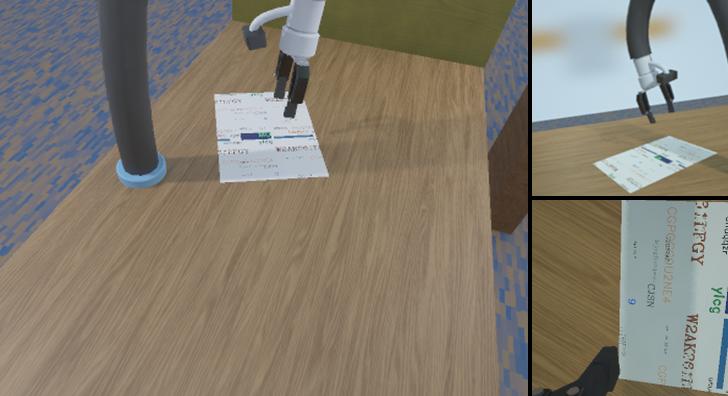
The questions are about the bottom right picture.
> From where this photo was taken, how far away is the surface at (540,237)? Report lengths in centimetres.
27.4cm
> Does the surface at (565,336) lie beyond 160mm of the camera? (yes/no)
Yes
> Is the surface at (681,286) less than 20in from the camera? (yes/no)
Yes
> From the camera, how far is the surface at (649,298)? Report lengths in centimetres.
23.0cm
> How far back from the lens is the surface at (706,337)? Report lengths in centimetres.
20.9cm
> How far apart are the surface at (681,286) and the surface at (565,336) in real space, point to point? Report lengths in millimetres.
162mm
